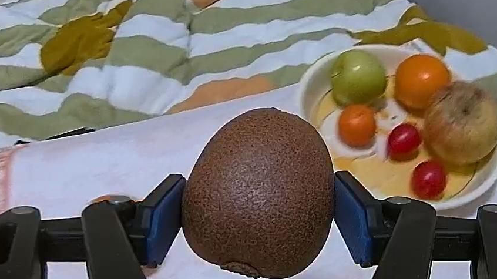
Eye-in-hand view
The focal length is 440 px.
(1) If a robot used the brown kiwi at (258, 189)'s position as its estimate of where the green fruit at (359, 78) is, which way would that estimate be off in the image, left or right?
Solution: left
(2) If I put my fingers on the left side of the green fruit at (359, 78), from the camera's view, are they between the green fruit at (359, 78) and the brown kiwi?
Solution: yes
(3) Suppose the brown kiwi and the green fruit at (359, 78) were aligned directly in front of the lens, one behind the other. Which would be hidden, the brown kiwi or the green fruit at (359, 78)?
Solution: the green fruit
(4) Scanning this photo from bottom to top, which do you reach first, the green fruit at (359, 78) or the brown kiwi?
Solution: the brown kiwi
